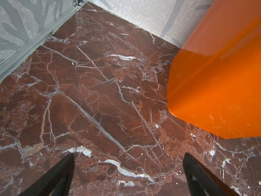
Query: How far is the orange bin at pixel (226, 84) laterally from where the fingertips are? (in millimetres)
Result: 165 mm to the right.
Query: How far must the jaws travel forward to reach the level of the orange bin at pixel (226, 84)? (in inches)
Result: Around 4.2 in.
